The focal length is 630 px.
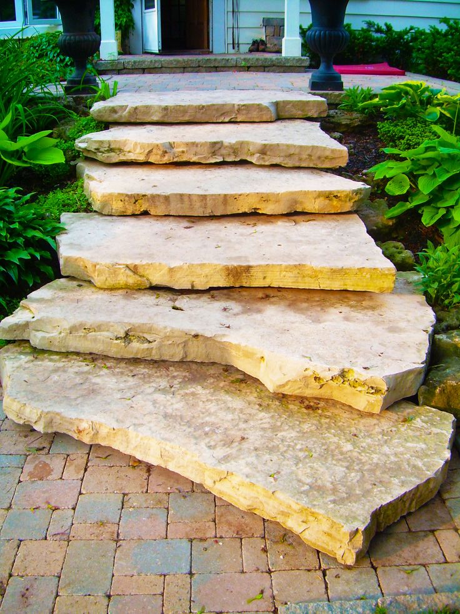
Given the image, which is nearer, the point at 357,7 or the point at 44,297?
the point at 44,297

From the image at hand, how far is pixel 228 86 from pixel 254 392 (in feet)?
14.6

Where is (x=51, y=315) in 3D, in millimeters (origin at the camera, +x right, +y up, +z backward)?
(-919, -42, -3230)

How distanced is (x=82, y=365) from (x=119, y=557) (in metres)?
1.10

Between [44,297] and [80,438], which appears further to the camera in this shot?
[44,297]

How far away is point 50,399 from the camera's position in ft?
9.48

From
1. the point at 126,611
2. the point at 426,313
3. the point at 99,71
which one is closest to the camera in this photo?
the point at 126,611

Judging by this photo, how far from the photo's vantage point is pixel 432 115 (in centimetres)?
477

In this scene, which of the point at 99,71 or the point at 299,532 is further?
the point at 99,71

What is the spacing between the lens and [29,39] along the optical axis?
8.54m

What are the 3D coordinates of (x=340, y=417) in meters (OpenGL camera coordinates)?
(0.49, -0.49, -2.78)

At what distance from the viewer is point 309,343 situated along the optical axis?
289 cm

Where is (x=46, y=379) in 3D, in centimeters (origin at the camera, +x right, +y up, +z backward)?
(-89, -35, -304)

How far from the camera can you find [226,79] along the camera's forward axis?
7.27 m

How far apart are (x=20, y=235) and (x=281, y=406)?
199 centimetres

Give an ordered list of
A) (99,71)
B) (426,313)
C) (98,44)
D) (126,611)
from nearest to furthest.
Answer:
(126,611), (426,313), (98,44), (99,71)

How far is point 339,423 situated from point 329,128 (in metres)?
3.21

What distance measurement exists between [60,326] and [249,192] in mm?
1462

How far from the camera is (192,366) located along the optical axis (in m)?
3.18

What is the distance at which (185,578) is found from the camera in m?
2.24

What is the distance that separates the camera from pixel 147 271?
339 centimetres

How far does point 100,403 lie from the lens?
2.86 metres

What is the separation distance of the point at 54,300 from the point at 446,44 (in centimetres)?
782
